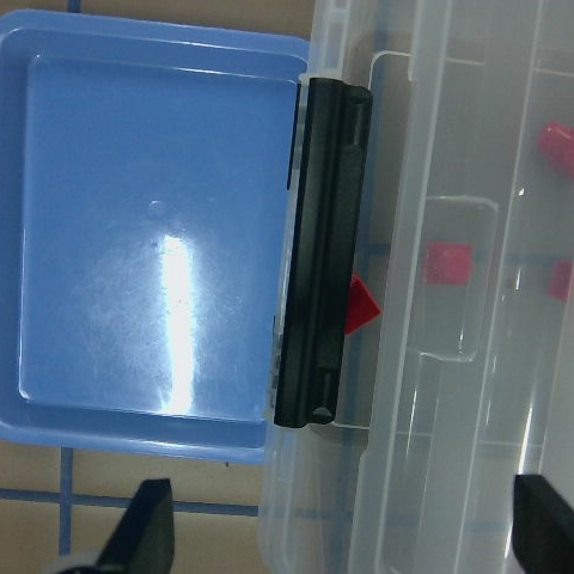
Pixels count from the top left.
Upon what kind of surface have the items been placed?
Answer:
They are on a tan surface marked with dark blue lines.
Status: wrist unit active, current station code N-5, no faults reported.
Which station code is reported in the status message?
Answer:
N-5
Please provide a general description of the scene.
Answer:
A shallow blue tray lies beside a clear plastic container, and a long black object with a latch-like detail at each end rests along the container's edge. Several small red blocks are visible in or through the container. Dark gripper fingers appear at the lower corners of the view.
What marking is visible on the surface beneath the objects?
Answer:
Dark blue crossing lines
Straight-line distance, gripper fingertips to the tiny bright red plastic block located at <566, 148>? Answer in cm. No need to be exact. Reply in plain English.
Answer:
Distance from the fingertips to the tiny bright red plastic block located at <566, 148>: 38 centimeters.
